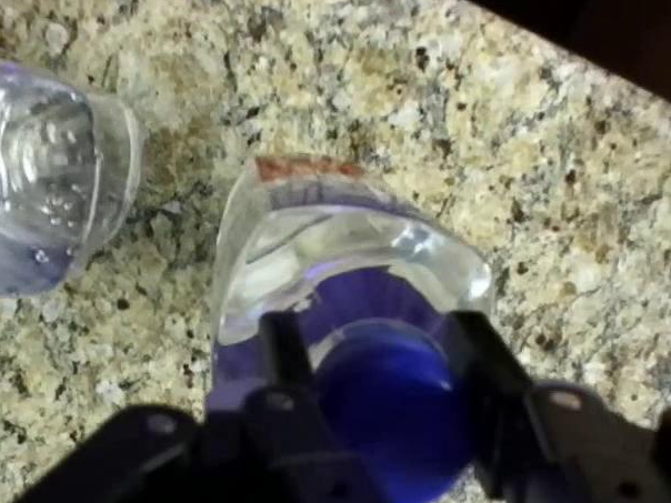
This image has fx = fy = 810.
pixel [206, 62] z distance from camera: 33.8 centimetres
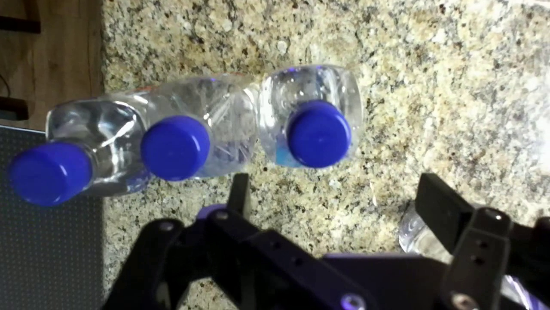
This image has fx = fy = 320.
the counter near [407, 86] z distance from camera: 31.1 centimetres
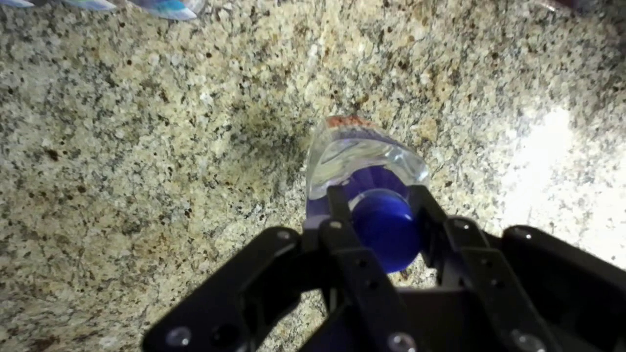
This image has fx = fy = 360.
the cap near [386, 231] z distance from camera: 14.7 centimetres
